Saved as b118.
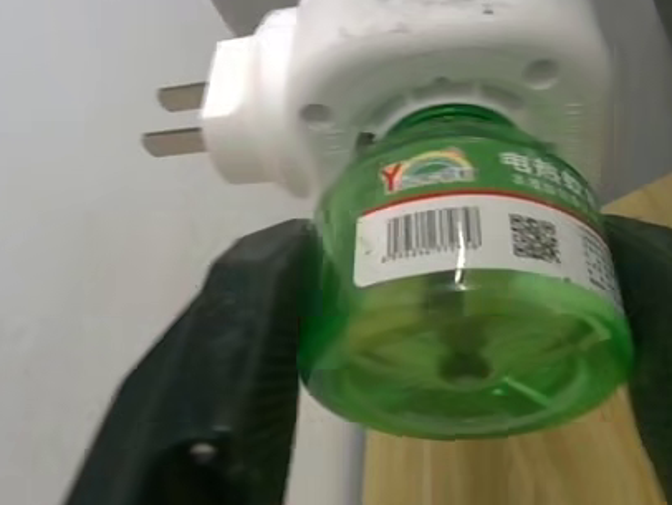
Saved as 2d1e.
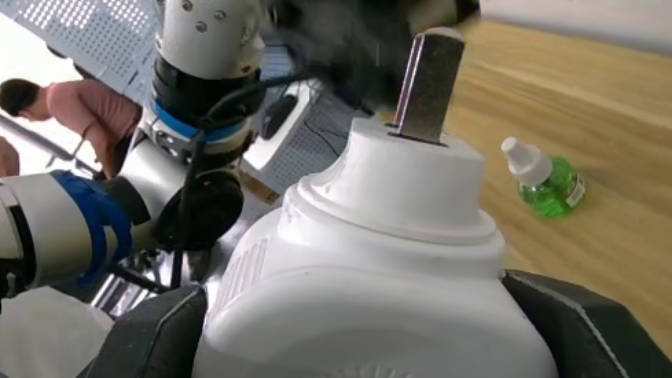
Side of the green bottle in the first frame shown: right.
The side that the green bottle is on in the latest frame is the right.
